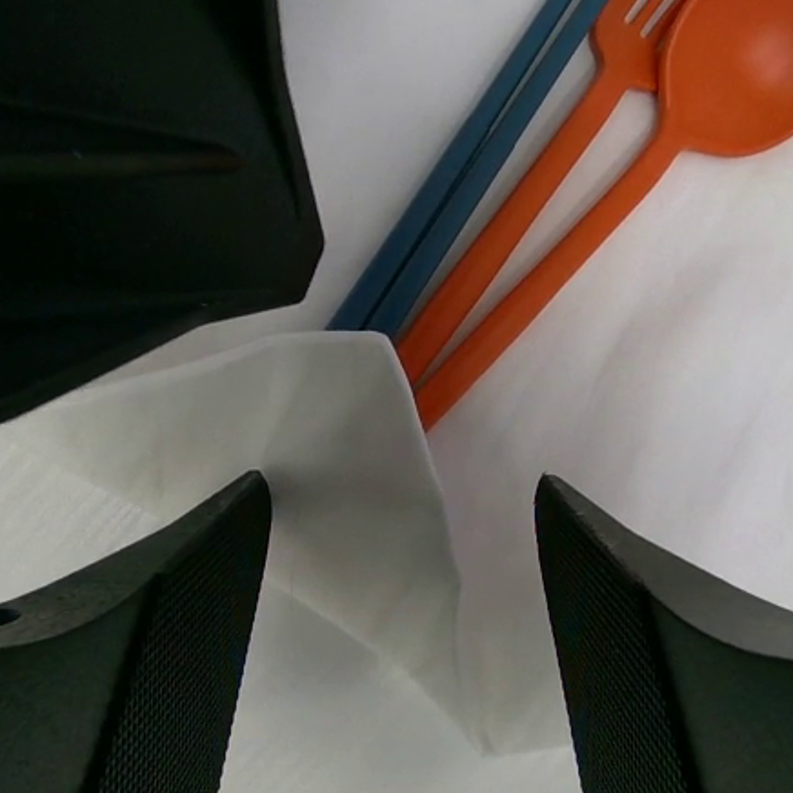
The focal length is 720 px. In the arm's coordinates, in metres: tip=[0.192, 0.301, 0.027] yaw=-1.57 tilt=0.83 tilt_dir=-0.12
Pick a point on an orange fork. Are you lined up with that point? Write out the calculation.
Orange fork: at (635, 20)
Where the gripper would land if it went straight down: (396, 482)
Error right in the image ≈ 0.052 m
Error up in the image ≈ 0.102 m
Image right, in the arm's axes = (cos(yaw), sin(yaw)) = (cos(-1.57), sin(-1.57)) = (0.001, -1.000)
Image up, in the arm's axes = (-sin(yaw), cos(yaw)) = (1.000, 0.001)
Move = error right * image right + error up * image up = 0.052 * (0.001, -1.000) + 0.102 * (1.000, 0.001) = (0.102, -0.052) m
Target = tip + move = (0.192, 0.301) + (0.102, -0.052) = (0.294, 0.249) m
Distance to move = sqrt(0.102^2 + (-0.052)^2) = 0.114 m
Lined up (within 0.02 m)? 0.114 >= 0.02, so no
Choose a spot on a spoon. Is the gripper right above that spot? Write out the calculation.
Spoon: at (761, 44)
Where the gripper would land if it went straight down: (396, 482)
Error right in the image ≈ 0.079 m
Error up in the image ≈ 0.096 m
Image right, in the arm's axes = (cos(yaw), sin(yaw)) = (cos(-1.57), sin(-1.57)) = (0.001, -1.000)
Image up, in the arm's axes = (-sin(yaw), cos(yaw)) = (1.000, 0.001)
Move = error right * image right + error up * image up = 0.079 * (0.001, -1.000) + 0.096 * (1.000, 0.001) = (0.096, -0.079) m
Target = tip + move = (0.192, 0.301) + (0.096, -0.079) = (0.288, 0.222) m
Distance to move = sqrt(0.096^2 + (-0.079)^2) = 0.124 m
Lined up (within 0.02 m)? 0.124 >= 0.02, so no
